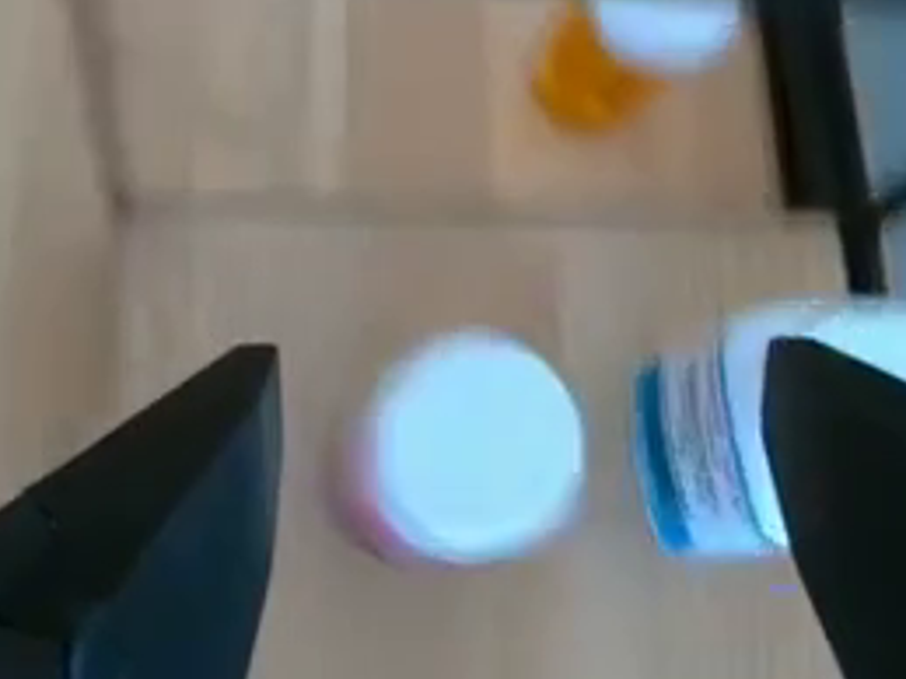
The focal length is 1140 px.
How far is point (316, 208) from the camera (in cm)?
33.4
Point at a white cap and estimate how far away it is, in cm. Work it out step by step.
Location: (477, 418)
Edge pixels: (473, 330), (473, 561)
Apparent size = 561 - 330 = 231 px
Real size ~ 3.9 cm
Depth = focal length * real size / apparent size = 1140 * 3.9 / 231 = 19.2 cm
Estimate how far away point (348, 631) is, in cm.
25.2
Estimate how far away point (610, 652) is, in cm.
26.8
